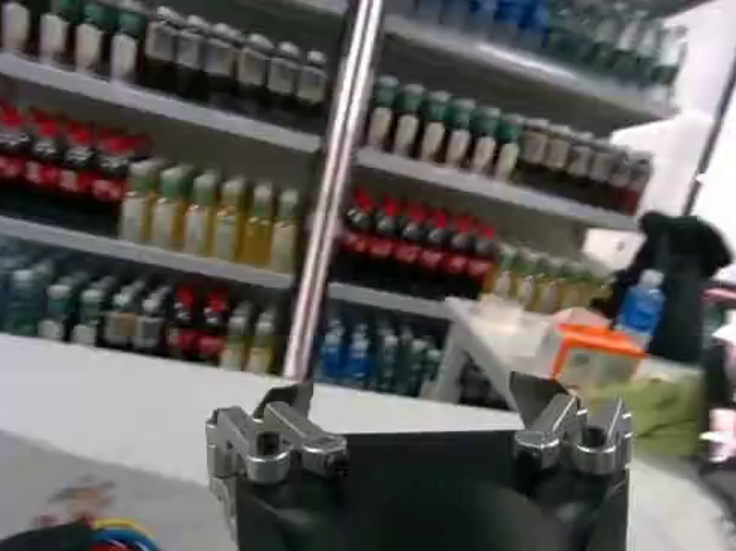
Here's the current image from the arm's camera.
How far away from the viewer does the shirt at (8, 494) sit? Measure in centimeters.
33.6 cm
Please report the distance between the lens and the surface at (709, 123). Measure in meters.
1.877 m
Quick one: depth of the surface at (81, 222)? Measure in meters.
1.256 m
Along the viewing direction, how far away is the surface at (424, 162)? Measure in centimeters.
131.2 cm
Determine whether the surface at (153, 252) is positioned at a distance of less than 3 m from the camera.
yes
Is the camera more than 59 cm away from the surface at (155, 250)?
yes
